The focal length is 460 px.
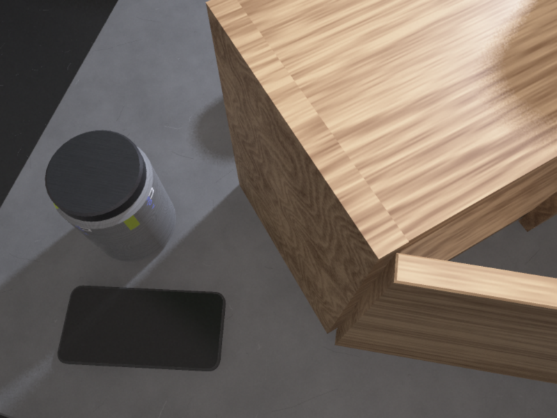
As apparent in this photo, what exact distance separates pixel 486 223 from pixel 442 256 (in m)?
0.058

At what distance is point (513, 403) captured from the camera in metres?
0.405

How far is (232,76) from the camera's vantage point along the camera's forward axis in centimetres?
29.1

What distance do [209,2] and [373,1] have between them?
0.095 metres

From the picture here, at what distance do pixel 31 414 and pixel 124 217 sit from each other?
20.0 cm

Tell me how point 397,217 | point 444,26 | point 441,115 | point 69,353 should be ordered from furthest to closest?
point 69,353 > point 444,26 > point 441,115 > point 397,217

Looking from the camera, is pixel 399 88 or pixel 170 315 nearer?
pixel 399 88

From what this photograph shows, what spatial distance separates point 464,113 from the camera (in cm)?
23.6

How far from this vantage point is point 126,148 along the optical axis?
0.370 metres

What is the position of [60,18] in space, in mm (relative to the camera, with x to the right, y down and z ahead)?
(-771, -672, 1622)

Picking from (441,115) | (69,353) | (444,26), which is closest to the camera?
(441,115)

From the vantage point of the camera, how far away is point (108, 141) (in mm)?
373

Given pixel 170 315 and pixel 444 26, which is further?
pixel 170 315

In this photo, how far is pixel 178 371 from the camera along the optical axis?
1.364ft

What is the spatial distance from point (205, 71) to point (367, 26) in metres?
0.325

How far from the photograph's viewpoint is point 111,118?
521mm

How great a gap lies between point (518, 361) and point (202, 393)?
259mm

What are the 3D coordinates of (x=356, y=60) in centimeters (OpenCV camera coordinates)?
(4.2, -8.1, 24.9)

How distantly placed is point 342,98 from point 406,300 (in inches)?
4.25

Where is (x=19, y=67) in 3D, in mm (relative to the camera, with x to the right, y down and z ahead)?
(-866, -472, 1538)

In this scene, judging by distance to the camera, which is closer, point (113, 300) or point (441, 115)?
point (441, 115)

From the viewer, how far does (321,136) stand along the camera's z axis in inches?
9.07

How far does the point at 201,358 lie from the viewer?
16.23 inches
